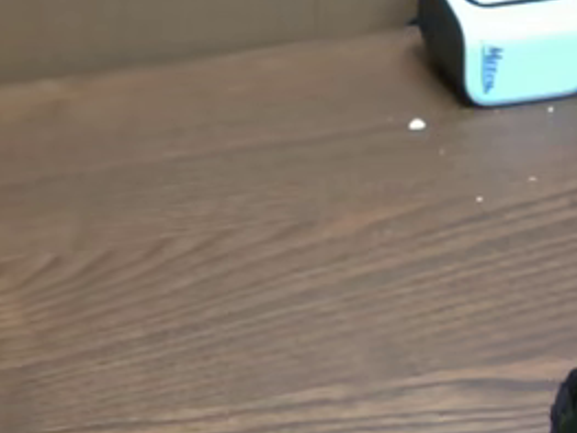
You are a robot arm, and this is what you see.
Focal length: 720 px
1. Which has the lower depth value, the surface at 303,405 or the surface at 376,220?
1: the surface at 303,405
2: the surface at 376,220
1
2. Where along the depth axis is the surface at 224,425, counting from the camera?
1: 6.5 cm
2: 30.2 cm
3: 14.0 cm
2
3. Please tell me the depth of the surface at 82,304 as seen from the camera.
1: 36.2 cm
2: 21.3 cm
1
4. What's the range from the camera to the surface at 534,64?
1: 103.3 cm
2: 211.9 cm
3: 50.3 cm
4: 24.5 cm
3
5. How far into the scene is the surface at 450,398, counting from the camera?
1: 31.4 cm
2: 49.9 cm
1
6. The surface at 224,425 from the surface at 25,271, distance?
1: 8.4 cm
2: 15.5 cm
2
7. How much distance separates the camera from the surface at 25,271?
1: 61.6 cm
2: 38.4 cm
2
